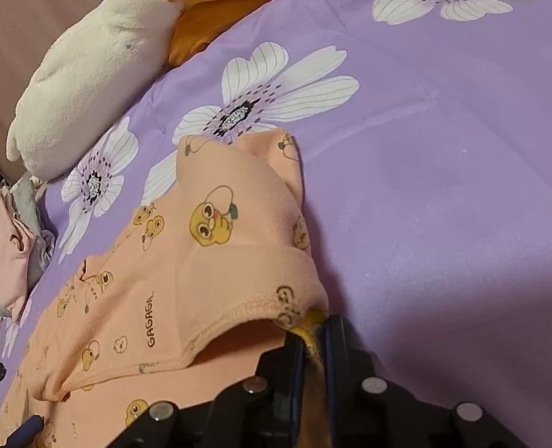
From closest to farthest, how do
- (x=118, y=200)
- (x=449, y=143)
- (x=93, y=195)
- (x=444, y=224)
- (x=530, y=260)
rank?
1. (x=530, y=260)
2. (x=444, y=224)
3. (x=449, y=143)
4. (x=118, y=200)
5. (x=93, y=195)

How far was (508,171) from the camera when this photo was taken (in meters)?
0.103

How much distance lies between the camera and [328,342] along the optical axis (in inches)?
3.67

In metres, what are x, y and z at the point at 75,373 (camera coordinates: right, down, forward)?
(-0.166, 0.111, 0.183)

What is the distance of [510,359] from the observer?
66mm

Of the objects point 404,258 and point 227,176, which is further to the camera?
point 227,176

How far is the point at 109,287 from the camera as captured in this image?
20.5 cm

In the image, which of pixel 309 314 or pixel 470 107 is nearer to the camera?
pixel 309 314

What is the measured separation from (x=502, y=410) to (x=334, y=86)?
23.8 cm

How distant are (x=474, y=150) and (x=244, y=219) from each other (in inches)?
4.45

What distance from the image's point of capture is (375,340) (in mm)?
96

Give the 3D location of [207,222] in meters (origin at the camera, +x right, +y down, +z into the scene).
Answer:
(-0.033, -0.001, 0.147)

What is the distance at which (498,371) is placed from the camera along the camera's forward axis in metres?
0.067

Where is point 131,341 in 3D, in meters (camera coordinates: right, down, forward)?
(-0.091, 0.068, 0.161)

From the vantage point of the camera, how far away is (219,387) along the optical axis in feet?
0.372

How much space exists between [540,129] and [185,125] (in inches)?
14.08

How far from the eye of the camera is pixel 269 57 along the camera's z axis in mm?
331

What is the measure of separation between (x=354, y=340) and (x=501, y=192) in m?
0.086

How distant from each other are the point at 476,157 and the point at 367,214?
0.197 ft

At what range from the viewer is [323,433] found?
0.082 meters

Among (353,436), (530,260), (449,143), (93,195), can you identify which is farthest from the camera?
(93,195)
